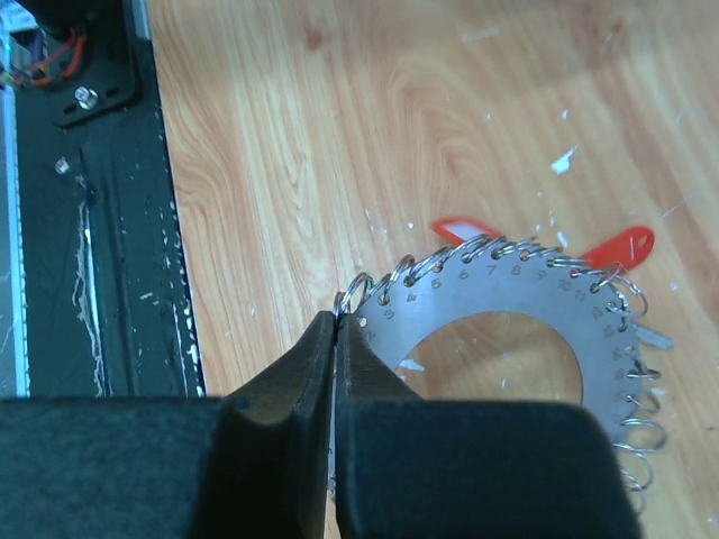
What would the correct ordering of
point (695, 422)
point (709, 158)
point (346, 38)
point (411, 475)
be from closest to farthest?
1. point (411, 475)
2. point (695, 422)
3. point (709, 158)
4. point (346, 38)

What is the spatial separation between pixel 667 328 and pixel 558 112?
12.4 cm

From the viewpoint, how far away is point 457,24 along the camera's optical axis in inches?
10.34

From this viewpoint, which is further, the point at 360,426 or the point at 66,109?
the point at 66,109

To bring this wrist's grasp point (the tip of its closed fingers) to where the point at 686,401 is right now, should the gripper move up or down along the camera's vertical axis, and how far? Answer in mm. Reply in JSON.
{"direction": "down", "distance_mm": 42}

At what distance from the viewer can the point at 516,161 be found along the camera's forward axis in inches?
9.35

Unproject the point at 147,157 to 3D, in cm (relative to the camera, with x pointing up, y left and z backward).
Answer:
(7.4, 14.2, -29.6)

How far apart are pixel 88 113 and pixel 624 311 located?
0.349m

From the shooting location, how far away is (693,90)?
0.224 meters

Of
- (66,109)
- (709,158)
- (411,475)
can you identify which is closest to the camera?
(411,475)

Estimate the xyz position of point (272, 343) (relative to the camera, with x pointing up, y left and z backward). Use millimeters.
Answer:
(-43, 47, -248)

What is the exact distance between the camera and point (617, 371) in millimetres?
176

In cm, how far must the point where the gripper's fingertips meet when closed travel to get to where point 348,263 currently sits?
10.1

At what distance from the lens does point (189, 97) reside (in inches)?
11.76

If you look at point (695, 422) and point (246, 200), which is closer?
point (695, 422)

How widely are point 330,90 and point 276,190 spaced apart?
0.072m

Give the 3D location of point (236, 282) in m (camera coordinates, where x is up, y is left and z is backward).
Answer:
(-0.009, 0.071, -0.262)

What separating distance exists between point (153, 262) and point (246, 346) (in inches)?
3.40

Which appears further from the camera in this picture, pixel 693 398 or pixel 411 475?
pixel 693 398

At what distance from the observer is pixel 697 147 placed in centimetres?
21.8

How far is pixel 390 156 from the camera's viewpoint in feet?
0.837

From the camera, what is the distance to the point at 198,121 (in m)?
0.293

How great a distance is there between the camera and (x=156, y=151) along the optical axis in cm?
29.5

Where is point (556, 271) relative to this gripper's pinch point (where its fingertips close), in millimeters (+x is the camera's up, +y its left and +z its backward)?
(18, -80, -11)

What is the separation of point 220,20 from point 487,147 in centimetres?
21.0

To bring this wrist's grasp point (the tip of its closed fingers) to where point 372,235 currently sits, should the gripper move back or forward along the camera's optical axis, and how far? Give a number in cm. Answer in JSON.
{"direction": "forward", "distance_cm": 9.9}

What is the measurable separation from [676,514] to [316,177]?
0.242m
